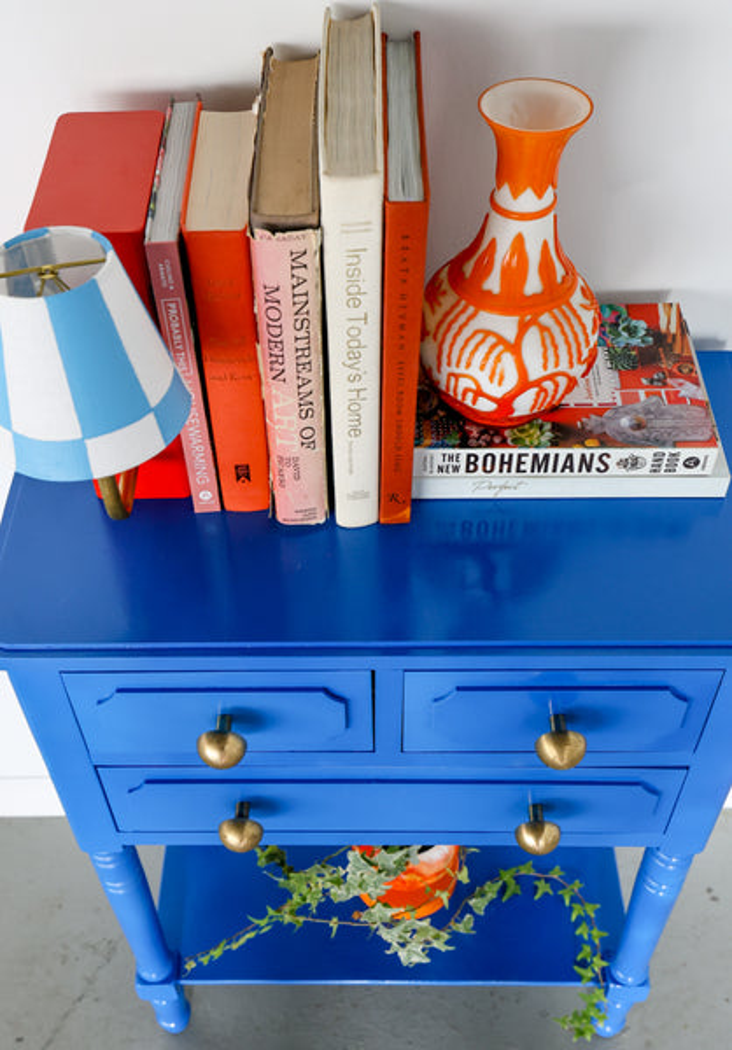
How far away does the lower table shelf sit from the point where this was shot?
A: 1.03 m
B: 0.42 m
C: 0.66 m
D: 1.60 m
D

Compare the depth of the orange planter pot and the table drawer at column 394, row 805. Which is farther?
A: the table drawer
B: the orange planter pot
B

please estimate depth for the orange and white vase
A: 1.14 m
B: 2.02 m
C: 0.65 m
A

Report the depth value at the coffee table book cover at column 596, row 415.
A: 0.71 m
B: 1.22 m
B

Depth reading at the spot at column 682, row 744?
A: 0.62 m
B: 1.21 m
B

Give me the depth of the spot at column 550, row 424.
A: 1.21 m
B: 2.21 m
C: 0.66 m
A

Estimate the true distance between the spot at column 335, row 560 and the table drawer at column 394, row 805.
A: 0.34 m
B: 0.23 m
C: 0.16 m
B

